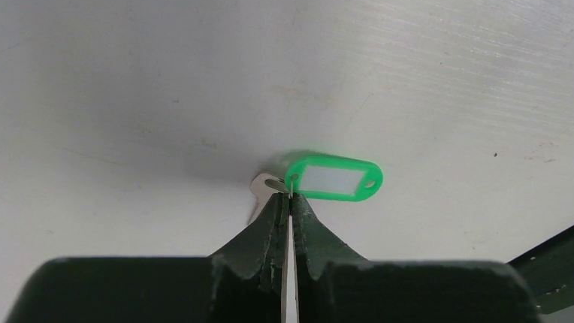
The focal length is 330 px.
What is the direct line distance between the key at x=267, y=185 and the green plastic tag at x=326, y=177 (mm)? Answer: approx. 28 mm
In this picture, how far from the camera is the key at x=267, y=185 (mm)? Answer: approx. 155 mm
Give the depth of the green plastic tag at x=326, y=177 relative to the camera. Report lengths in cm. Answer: approx. 15.5 cm
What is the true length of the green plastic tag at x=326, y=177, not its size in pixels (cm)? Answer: approx. 4.7 cm
